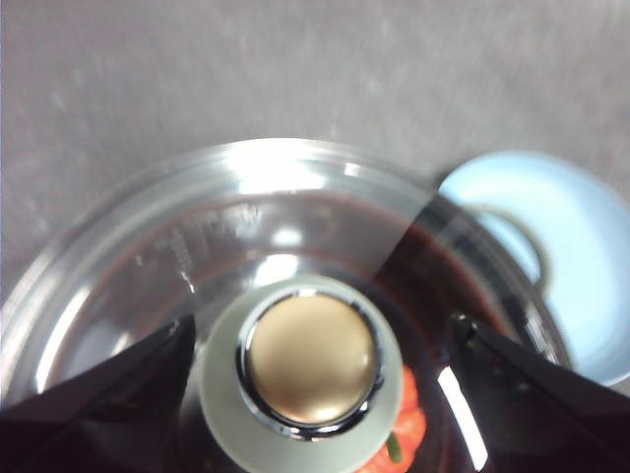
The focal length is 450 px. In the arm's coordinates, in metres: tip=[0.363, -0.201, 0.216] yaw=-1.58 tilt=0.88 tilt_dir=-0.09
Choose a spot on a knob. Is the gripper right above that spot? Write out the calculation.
Knob: pixel (311, 360)
Going straight down, the gripper lands at: (320, 333)
Offset right in the image ~ -0.003 m
Offset up in the image ~ -0.008 m
Image right, in the arm's axes = (cos(yaw), sin(yaw)) = (cos(-1.58), sin(-1.58)) = (-0.009, -1.000)
Image up, in the arm's axes = (-sin(yaw), cos(yaw)) = (1.000, -0.009)
Move = offset right * image right + offset up * image up = -0.003 * (-0.009, -1.000) + (-0.008) * (1.000, -0.009) = (-0.008, 0.003) m
New position = tip + move = (0.363, -0.201) + (-0.008, 0.003) = (0.355, -0.198) m
Length of the move = sqrt((-0.008)**2 + 0.003**2) = 0.009 m
Lined up (within 0.02 m)? 0.009 < 0.02, so yes
